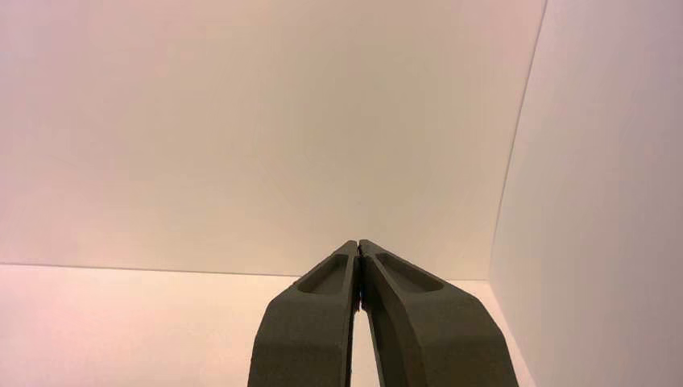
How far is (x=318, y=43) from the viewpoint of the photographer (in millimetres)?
511

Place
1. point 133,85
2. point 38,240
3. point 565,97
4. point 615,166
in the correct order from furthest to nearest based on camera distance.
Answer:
point 38,240 > point 133,85 > point 565,97 > point 615,166

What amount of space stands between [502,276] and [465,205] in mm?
148

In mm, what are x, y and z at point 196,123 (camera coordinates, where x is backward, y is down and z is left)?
(-560, -118, 228)

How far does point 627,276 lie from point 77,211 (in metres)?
0.849

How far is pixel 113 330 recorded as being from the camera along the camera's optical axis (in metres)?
0.578

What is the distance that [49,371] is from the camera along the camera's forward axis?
0.512 meters

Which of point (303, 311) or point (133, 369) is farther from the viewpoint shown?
point (133, 369)

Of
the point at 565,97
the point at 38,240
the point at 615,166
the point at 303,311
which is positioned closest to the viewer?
the point at 303,311

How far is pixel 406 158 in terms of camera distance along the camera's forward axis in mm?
590

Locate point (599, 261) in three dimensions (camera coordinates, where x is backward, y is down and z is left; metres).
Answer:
(-0.404, 0.079, -0.313)

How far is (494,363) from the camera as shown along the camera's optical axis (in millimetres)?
69

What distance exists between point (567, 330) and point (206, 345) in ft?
1.745

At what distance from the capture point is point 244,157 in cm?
58.3

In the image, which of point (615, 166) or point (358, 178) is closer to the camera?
point (615, 166)

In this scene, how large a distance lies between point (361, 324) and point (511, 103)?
17.53 inches

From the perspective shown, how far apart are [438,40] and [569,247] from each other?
348 millimetres

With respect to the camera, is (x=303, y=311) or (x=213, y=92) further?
(x=213, y=92)

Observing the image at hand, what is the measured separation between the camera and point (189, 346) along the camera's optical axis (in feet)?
1.800

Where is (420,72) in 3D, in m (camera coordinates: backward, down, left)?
(-0.532, -0.191, -0.130)

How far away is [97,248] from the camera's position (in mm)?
676

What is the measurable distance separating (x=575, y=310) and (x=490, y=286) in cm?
24.0

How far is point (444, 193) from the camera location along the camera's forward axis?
0.618m
